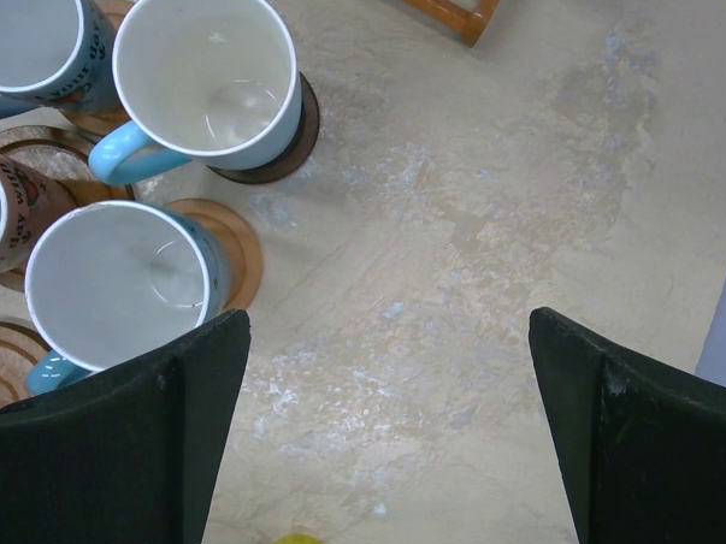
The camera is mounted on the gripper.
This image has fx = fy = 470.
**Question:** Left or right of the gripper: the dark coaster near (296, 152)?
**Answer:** left

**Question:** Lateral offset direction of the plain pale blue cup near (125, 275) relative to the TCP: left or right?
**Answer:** left

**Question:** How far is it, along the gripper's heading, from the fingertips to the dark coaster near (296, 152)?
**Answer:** roughly 18.4 centimetres

